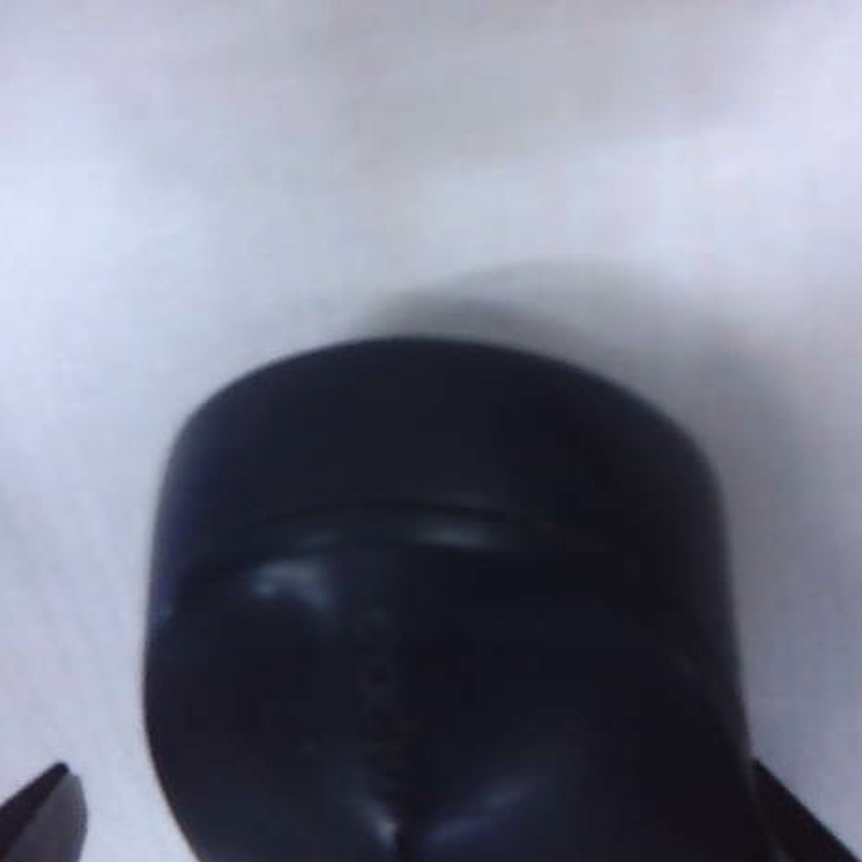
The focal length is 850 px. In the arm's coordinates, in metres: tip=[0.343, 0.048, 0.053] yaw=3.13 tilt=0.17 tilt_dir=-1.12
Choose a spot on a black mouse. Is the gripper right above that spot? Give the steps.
Black mouse: pixel (444, 648)
Where the gripper would land: (407, 775)
Gap right in the image ≈ 0.006 m
Gap up in the image ≈ 0.025 m
Image right, in the arm's axes = (cos(yaw), sin(yaw)) = (cos(3.13), sin(3.13)) = (-1.000, 0.012)
Image up, in the arm's axes = (-sin(yaw), cos(yaw)) = (-0.012, -1.000)
Move = gap right * image right + gap up * image up = 0.006 * (-1.000, 0.012) + 0.025 * (-0.012, -1.000) = (-0.006, -0.025) m
Goal = tip + move = (0.343, 0.048) + (-0.006, -0.025) = (0.337, 0.023) m
Distance to move = sqrt((-0.006)^2 + (-0.025)^2) = 0.026 m
Lined up (within 0.02 m)? 0.026 >= 0.02, so no
